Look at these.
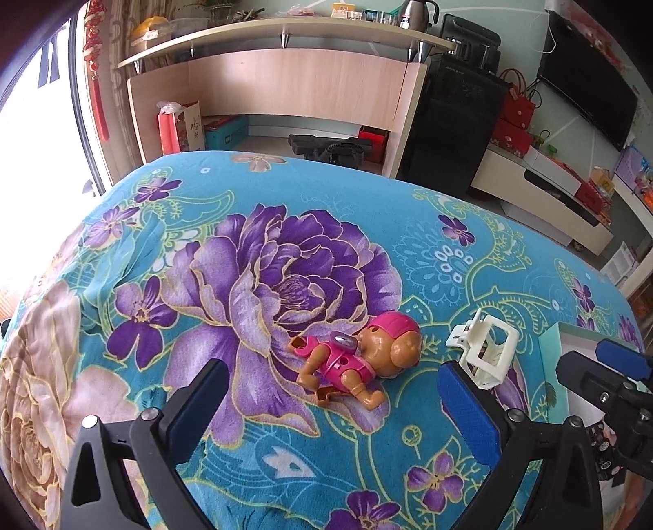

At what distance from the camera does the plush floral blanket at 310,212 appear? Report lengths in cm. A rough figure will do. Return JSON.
{"estimate_cm": 24}

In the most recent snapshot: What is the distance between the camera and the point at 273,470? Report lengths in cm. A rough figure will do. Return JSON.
{"estimate_cm": 11}

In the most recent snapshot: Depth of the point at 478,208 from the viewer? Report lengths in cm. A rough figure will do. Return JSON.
{"estimate_cm": 29}

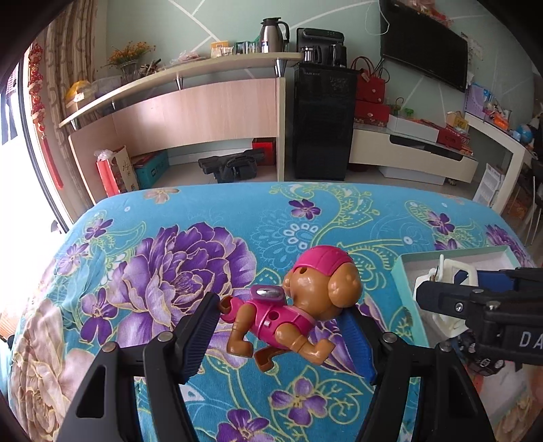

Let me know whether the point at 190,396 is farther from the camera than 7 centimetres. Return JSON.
{"estimate": true}

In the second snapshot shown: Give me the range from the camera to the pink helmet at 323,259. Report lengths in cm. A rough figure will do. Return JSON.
{"estimate_cm": 10}

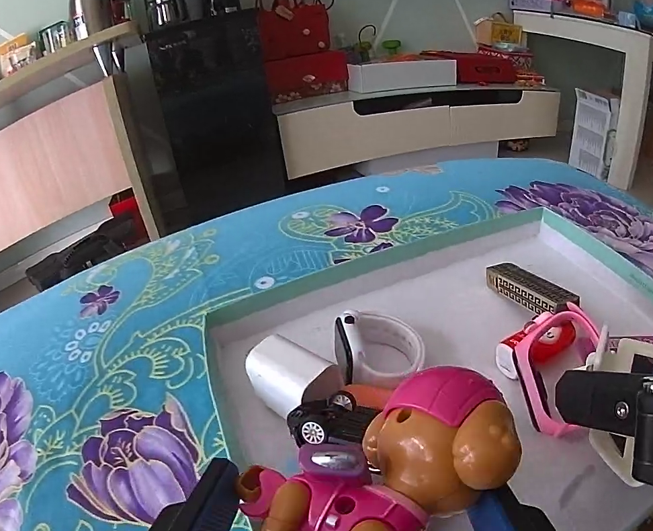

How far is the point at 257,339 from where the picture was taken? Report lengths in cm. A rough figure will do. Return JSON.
{"estimate_cm": 27}

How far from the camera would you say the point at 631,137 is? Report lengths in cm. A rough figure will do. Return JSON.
{"estimate_cm": 135}

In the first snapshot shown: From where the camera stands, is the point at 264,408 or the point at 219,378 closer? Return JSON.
{"estimate": "point at 219,378"}

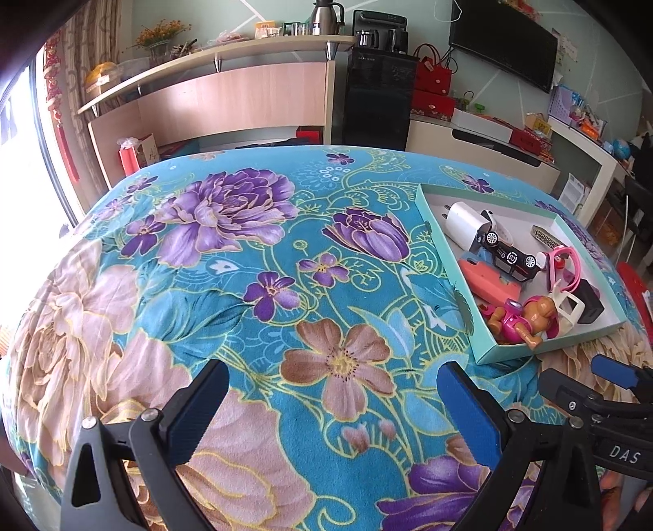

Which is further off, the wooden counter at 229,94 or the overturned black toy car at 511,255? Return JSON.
{"estimate": "wooden counter"}

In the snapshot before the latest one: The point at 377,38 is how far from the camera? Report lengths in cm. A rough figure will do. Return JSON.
{"estimate_cm": 157}

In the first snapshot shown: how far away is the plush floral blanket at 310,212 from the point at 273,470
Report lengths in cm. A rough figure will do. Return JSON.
{"estimate_cm": 22}

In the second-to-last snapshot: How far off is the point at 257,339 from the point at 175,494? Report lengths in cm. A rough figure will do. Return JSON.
{"estimate_cm": 12}

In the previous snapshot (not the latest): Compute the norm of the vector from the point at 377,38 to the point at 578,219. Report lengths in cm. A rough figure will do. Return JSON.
{"estimate_cm": 153}

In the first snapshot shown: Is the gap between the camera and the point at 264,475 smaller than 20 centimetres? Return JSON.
{"estimate": true}

